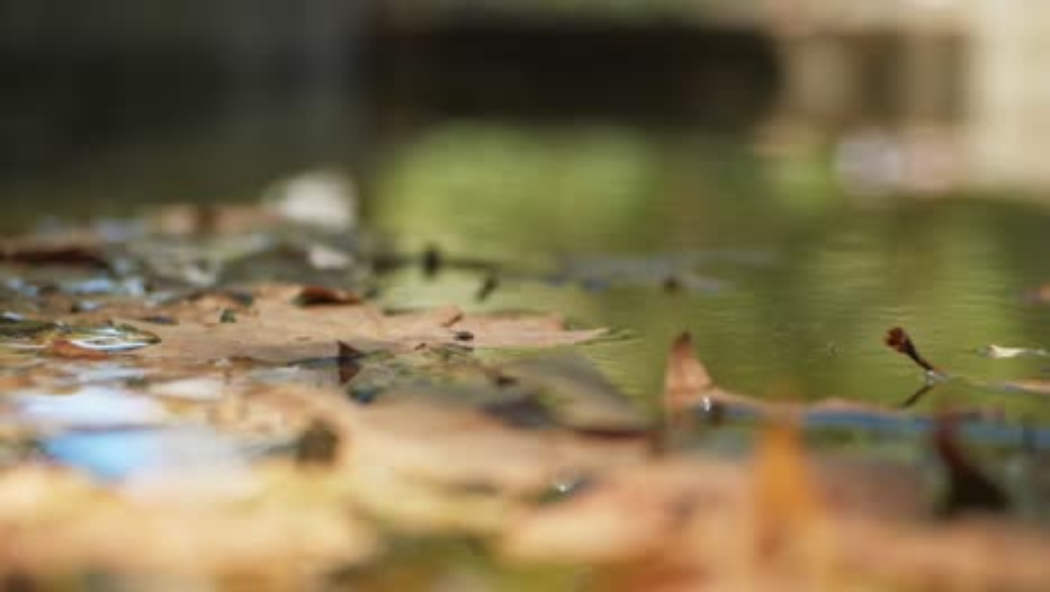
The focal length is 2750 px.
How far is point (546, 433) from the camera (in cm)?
68.2
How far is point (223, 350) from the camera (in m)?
0.820
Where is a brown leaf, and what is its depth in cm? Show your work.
Position in the image: (351, 328)
Opposite edges: (158, 333), (602, 333)
Size in pixels = 602 - 158 = 444 px
Real size ≈ 14.0 cm
Depth = focal length · real size / size in pixels = 2750 · 14.0 / 444 = 86.7 cm
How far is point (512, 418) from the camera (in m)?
0.698
